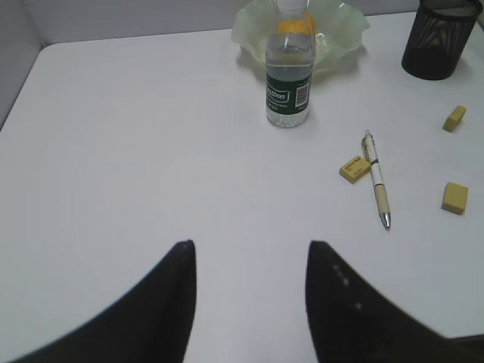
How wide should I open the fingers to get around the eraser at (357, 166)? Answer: I'd say 2.2 centimetres.
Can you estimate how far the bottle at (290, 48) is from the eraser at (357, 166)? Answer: It's about 15.9 centimetres.
